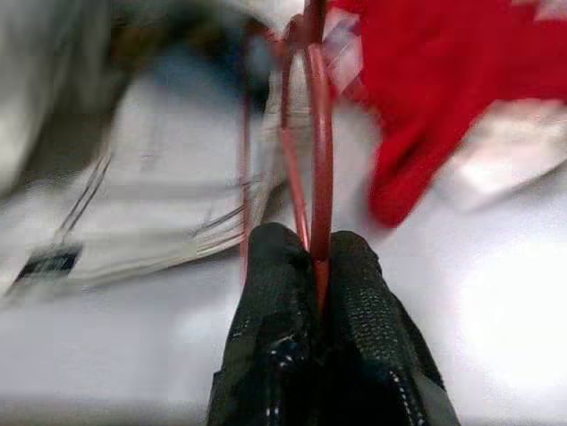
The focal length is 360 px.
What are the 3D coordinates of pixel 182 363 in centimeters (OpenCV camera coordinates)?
(-4.7, 7.0, 16.9)

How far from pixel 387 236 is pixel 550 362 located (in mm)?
89

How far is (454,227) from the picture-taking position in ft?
0.67

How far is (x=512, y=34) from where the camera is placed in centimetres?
26.8

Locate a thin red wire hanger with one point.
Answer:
(317,133)

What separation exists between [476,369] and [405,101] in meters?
0.17

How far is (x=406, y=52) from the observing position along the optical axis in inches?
10.62

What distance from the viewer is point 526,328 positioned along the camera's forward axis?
0.16 m

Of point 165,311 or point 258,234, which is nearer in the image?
point 258,234

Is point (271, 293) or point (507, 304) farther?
point (507, 304)

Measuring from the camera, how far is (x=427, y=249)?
0.646 ft

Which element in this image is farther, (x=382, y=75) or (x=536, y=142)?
(x=382, y=75)

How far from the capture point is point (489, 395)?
145 millimetres

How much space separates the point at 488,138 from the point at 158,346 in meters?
0.22

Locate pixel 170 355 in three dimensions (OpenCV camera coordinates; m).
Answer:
(-0.054, 0.068, 0.172)

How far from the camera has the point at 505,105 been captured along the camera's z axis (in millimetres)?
244

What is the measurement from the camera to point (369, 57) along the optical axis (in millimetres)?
284
